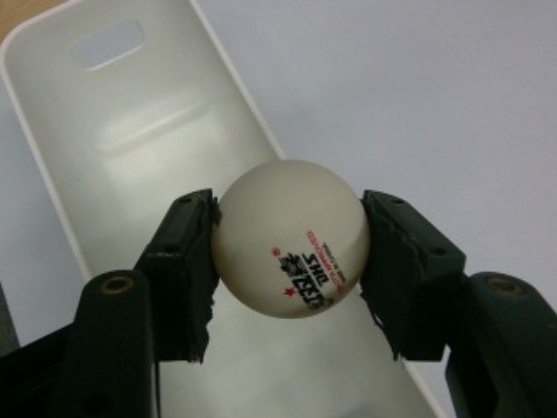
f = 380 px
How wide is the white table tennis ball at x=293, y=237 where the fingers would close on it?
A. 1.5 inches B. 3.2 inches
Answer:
A
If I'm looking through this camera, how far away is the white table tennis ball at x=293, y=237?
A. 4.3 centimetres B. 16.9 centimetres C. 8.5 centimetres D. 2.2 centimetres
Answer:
C
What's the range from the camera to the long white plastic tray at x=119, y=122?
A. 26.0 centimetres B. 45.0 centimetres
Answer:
A
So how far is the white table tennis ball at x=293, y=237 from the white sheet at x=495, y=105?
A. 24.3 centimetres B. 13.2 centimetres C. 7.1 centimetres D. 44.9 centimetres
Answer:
A
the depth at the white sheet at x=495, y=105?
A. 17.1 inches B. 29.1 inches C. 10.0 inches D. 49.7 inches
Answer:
C
